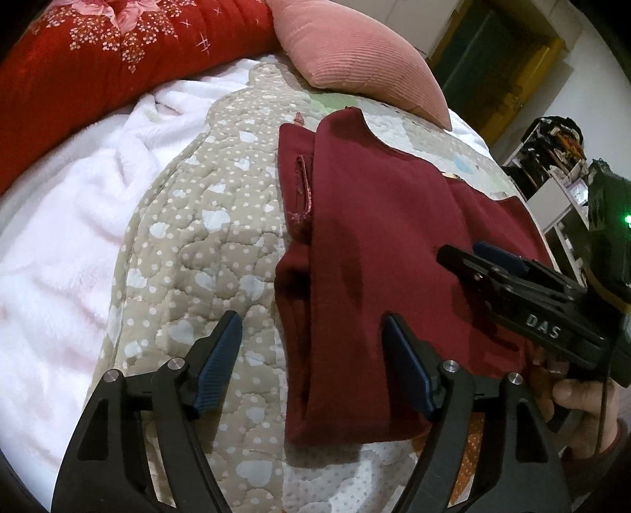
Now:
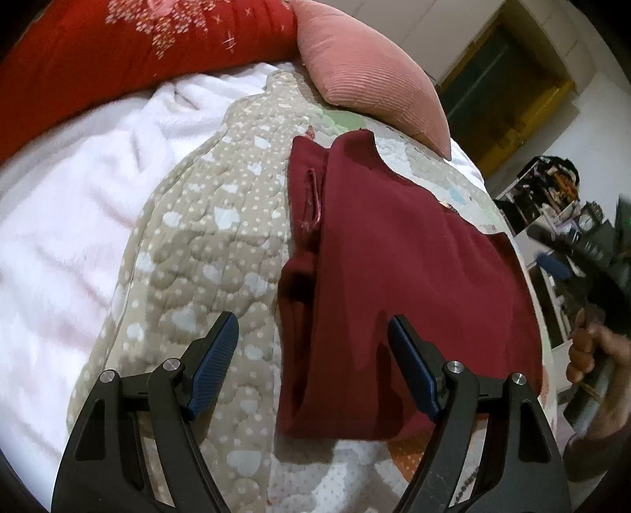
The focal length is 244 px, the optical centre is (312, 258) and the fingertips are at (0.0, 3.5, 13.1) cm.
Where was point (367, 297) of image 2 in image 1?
[372, 286]
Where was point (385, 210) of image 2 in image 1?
[386, 188]
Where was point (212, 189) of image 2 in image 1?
[198, 192]
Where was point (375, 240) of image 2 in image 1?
[377, 221]
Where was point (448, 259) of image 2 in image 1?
[458, 233]
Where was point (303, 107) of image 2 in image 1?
[290, 95]
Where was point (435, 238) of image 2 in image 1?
[442, 212]
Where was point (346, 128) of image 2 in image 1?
[336, 109]
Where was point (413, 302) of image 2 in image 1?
[420, 287]
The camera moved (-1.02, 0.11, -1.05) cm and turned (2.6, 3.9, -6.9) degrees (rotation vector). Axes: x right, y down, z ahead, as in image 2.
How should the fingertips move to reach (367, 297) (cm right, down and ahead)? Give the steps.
Match in image 1: (372, 286)
Lens distortion: small
With the camera's turn undone = (372, 286) rotated by (-2.6, -3.9, 6.9) degrees = (351, 303)
Parallax in x = 351 - 367 = -16 px
Pixels from centre = 351 - 312 = 39 px
Depth = (focal length * move right - pixels from centre * move ahead) / parallax = (244 * (-1.02) - 39 * (-1.05)) / (-16) = (-248.88 - (-40.95)) / (-16) = -207.93 / (-16) = 13.0 cm
Right of the camera = (x - centre x) * depth / focal length = (367 - 312) * 13.0 / 244 = 2.9 cm
Down from the camera = (y - centre y) * depth / focal length = (297 - 258) * 13.0 / 244 = 2.1 cm
From the fingertips = (right, down, depth) - fingertips = (2.9, 2.1, 13.0) - (0.0, 3.5, 13.1) = (2.9, -1.4, -0.1) cm
Would the fingertips close on that exact spot? maybe
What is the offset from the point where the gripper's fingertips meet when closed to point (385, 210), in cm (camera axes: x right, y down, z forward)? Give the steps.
Match in image 1: (386, 188)
Lens distortion: too large to triangulate
Depth: about 17.4 cm
Right of the camera: about 5.5 cm
Down from the camera: about -3.6 cm
From the fingertips = (right, down, depth) - fingertips = (5.5, -3.6, 17.4) - (0.0, 3.5, 13.1) = (5.5, -7.1, 4.3) cm
Would the fingertips close on that exact spot? no
